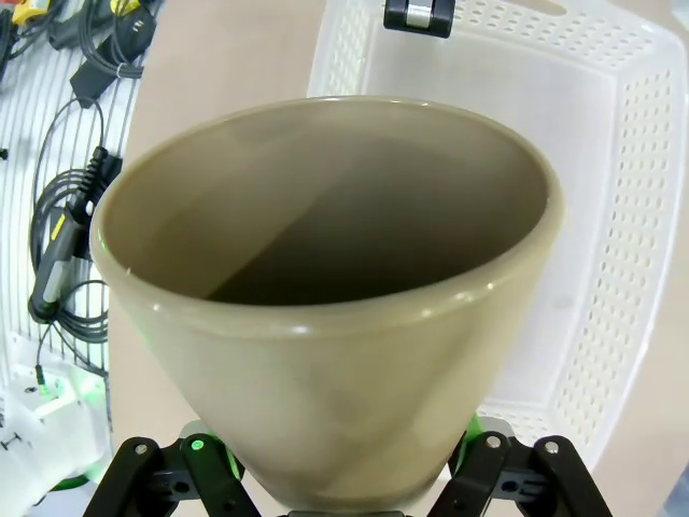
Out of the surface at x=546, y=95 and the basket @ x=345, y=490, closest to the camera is the basket @ x=345, y=490.
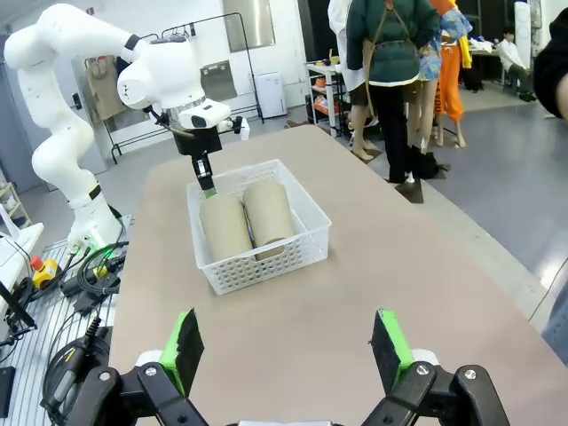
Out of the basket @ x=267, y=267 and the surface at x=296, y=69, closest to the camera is the basket @ x=267, y=267.
